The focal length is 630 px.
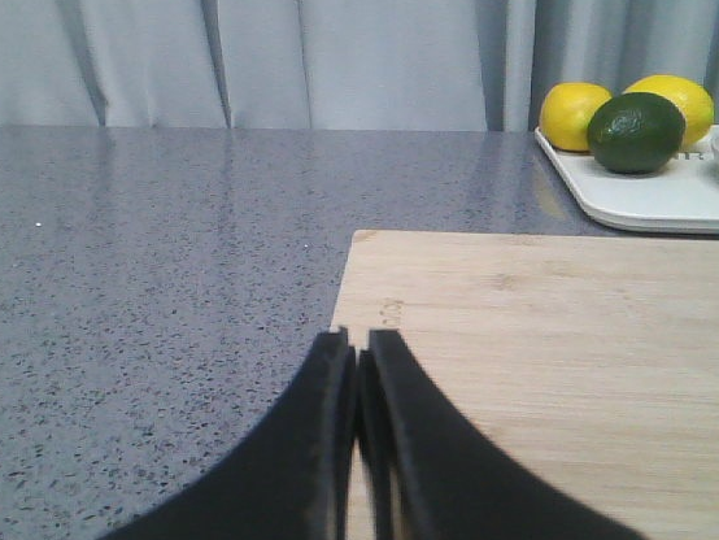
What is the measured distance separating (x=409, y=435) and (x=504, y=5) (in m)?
0.63

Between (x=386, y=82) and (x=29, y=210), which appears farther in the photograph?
(x=386, y=82)

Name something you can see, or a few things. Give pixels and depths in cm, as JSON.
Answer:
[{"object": "cutting board", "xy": [565, 358], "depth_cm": 26.2}]

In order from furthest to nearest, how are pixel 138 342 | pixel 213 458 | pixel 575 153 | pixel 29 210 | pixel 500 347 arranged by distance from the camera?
pixel 575 153 > pixel 29 210 > pixel 138 342 > pixel 500 347 > pixel 213 458

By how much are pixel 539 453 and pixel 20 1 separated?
68.1 centimetres

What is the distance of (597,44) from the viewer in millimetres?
663

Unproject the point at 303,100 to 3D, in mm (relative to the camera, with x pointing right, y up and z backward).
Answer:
(-61, 183, -677)

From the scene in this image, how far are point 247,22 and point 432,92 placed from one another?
0.21 meters

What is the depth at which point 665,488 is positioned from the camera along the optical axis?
0.659ft

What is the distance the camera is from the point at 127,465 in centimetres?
22.8

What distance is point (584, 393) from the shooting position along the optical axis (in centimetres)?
24.1

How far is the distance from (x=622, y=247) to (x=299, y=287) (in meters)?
0.18

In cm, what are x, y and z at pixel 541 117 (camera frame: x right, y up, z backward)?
(17.4, 14.5, -60.0)

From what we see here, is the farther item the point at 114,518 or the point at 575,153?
the point at 575,153

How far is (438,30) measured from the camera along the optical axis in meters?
0.64

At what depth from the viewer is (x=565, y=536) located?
0.06 m

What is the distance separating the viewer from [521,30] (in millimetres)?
633

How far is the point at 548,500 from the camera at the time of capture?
0.225ft
